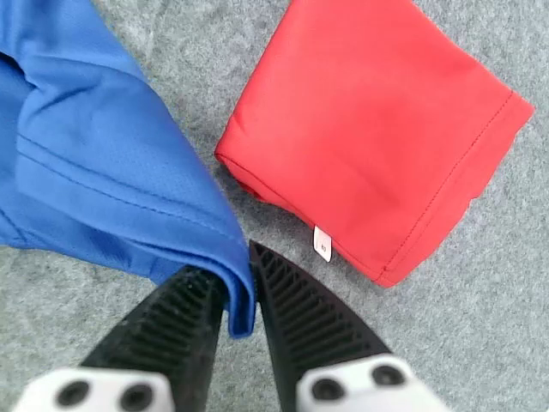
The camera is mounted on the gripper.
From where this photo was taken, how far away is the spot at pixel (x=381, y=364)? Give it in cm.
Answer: ~7.9 cm
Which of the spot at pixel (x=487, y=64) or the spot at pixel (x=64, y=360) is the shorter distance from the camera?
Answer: the spot at pixel (x=64, y=360)
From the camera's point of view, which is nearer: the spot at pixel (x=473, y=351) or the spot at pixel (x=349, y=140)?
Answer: the spot at pixel (x=349, y=140)
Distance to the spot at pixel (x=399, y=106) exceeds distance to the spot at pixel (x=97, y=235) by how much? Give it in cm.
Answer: ~5.8 cm
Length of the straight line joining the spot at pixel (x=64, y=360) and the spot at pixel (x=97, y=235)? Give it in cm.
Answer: ~7.9 cm
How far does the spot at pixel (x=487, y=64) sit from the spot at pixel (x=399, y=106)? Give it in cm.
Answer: ~9.4 cm
